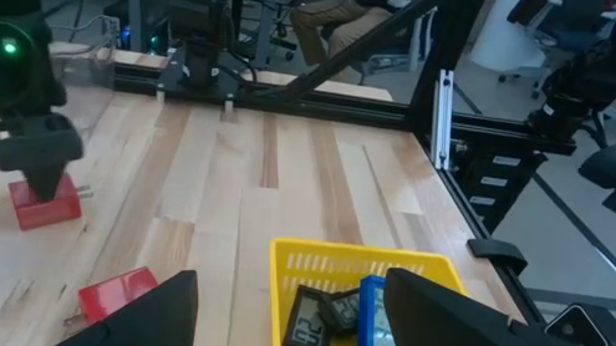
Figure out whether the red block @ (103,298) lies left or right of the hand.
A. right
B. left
B
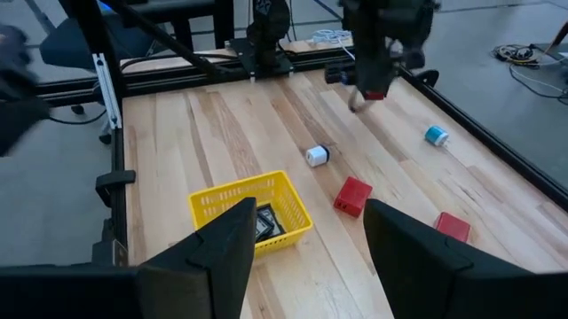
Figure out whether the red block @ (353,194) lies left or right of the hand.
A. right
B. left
A
